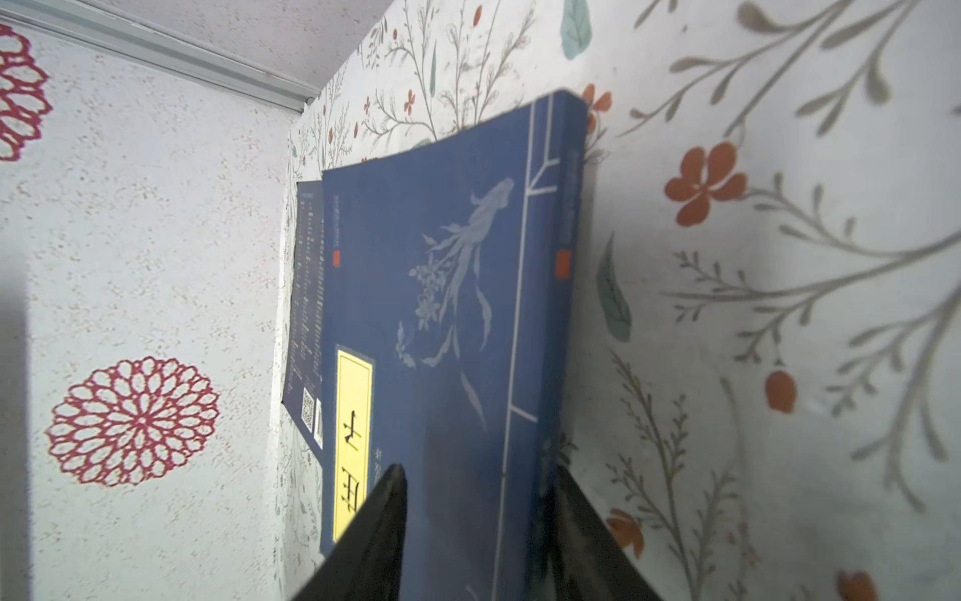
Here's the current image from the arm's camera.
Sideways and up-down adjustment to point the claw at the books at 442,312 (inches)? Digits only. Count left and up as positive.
(+0.5, +1.2)

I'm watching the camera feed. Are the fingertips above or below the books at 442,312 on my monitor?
below

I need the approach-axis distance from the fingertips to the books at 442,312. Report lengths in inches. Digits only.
1.5

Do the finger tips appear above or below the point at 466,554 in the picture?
above

